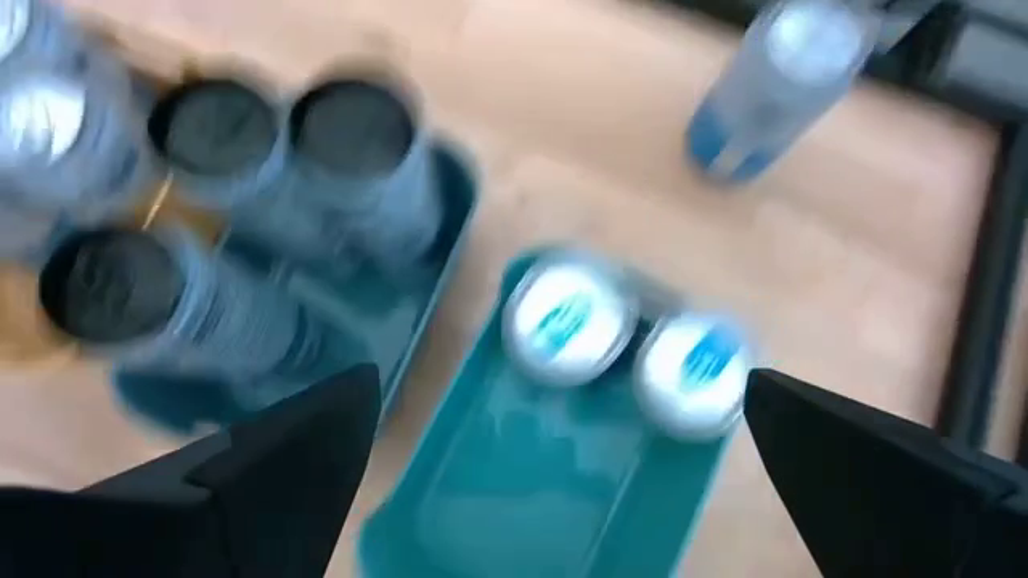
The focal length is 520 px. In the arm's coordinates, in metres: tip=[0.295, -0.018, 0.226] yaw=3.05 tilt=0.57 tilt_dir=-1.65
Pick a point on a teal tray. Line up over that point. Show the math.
Teal tray: pixel (481, 480)
Where the gripper would land: (535, 395)
Error right in the image ≈ -0.034 m
Error up in the image ≈ -0.052 m
Image right, in the arm's axes = (cos(yaw), sin(yaw)) = (cos(3.05), sin(3.05)) = (-0.996, 0.091)
Image up, in the arm's axes = (-sin(yaw), cos(yaw)) = (-0.091, -0.996)
Move = error right · image right + error up · image up = -0.034 · (-0.996, 0.091) + (-0.052) · (-0.091, -0.996) = (0.039, 0.049) m
Goal = tip + move = (0.295, -0.018) + (0.039, 0.049) = (0.334, 0.031) m
Distance to move = √(0.039² + 0.049²) = 0.063 m
Lined up already (within 0.02 m)? 0.063 ≥ 0.02, so no
